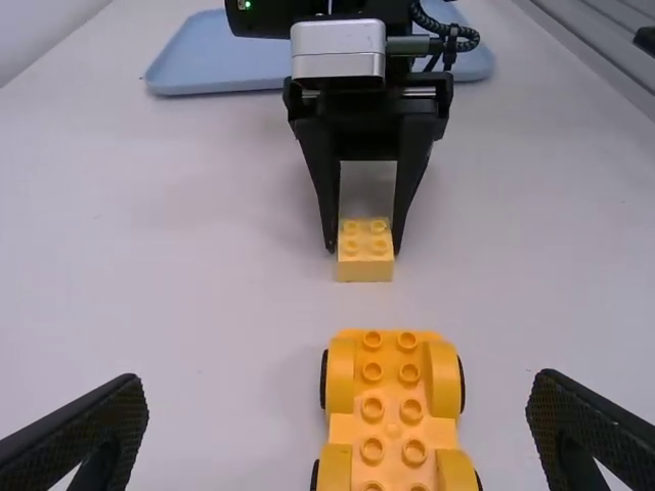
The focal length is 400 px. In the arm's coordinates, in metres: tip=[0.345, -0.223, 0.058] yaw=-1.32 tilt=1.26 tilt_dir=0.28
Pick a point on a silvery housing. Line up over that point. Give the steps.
Silvery housing: at (338, 51)
Where the gripper would land: (356, 480)
Error right in the image ~ 0.003 m
Error up in the image ~ 0.138 m
Image right, in the arm's axes = (cos(yaw), sin(yaw)) = (cos(-1.32), sin(-1.32)) = (0.248, -0.969)
Image up, in the arm's axes = (-sin(yaw), cos(yaw)) = (0.969, 0.248)
Move = error right * image right + error up * image up = 0.003 * (0.248, -0.969) + 0.138 * (0.969, 0.248) = (0.134, 0.031) m
New position = tip + move = (0.345, -0.223) + (0.134, 0.031) = (0.479, -0.192) m
Distance to move = sqrt(0.134**2 + 0.031**2) = 0.138 m
Lined up already (within 0.02 m)? 0.138 >= 0.02, so no
